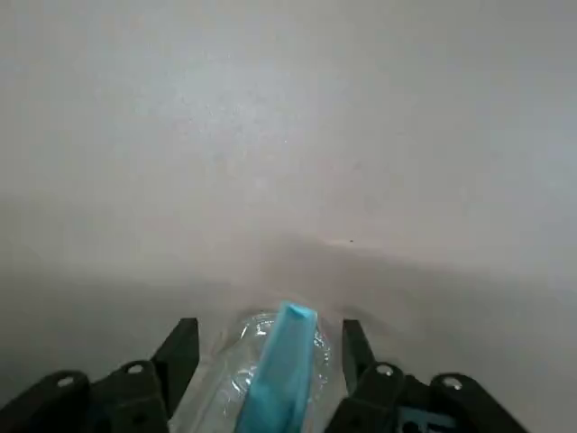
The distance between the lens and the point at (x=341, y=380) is 0.254 meters.
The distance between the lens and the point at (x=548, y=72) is 0.227 meters.
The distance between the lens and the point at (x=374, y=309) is 0.248 meters.
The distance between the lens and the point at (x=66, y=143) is 0.263 meters.
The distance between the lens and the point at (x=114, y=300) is 0.268 meters.
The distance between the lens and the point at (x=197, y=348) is 0.151 meters.
